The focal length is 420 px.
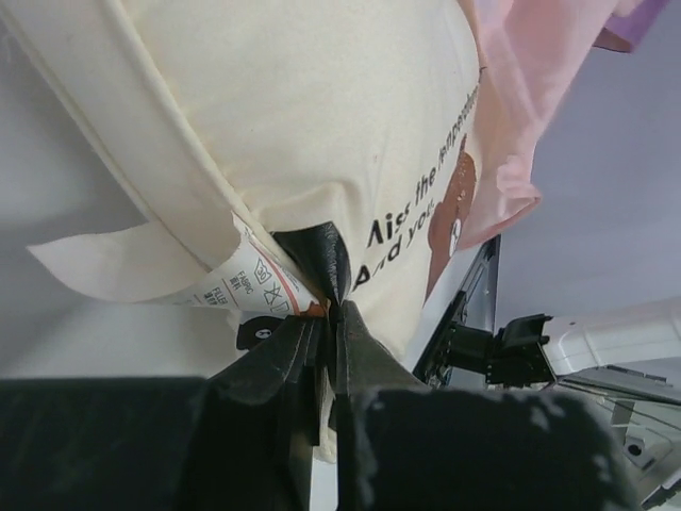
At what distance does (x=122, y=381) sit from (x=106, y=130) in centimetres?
9.0

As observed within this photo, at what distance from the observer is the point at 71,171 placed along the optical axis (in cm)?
13.9

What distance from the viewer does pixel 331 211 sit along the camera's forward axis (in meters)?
0.133

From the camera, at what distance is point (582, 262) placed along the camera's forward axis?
72.8 centimetres

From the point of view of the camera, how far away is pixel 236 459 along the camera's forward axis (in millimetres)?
45

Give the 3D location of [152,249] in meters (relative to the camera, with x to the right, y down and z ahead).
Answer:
(-0.051, -0.002, 0.115)

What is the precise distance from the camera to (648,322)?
44.5 cm

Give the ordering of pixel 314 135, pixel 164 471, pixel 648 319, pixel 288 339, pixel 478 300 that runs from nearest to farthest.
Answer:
pixel 164 471
pixel 288 339
pixel 314 135
pixel 648 319
pixel 478 300

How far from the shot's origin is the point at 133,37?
0.315 ft

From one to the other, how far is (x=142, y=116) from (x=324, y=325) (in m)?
0.072

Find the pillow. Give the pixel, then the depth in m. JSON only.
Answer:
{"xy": [319, 117], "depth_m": 0.135}

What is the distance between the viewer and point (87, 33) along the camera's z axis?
9.4 centimetres

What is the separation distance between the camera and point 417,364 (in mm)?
527

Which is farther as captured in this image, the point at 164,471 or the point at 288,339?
the point at 288,339

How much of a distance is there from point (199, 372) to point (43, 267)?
89mm

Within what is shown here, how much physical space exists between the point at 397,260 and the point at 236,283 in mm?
94

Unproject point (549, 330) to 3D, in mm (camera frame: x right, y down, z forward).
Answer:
(264, 92, 523)

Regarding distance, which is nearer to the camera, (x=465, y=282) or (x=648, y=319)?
(x=648, y=319)
